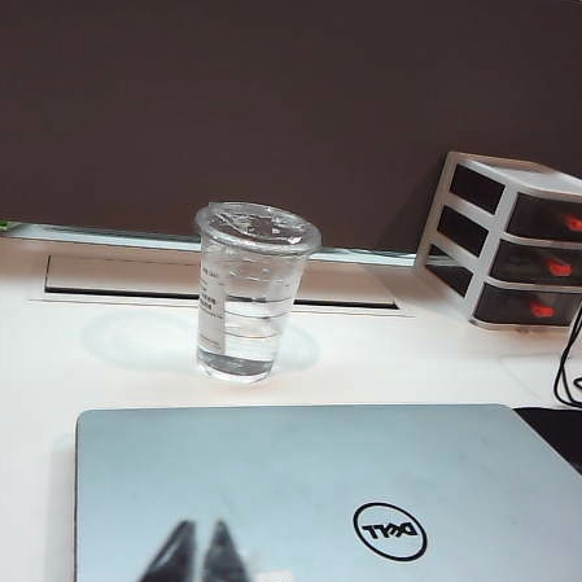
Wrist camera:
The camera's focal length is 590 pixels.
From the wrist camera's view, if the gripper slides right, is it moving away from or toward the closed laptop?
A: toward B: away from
A
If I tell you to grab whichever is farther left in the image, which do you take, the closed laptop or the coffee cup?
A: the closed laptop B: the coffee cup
B
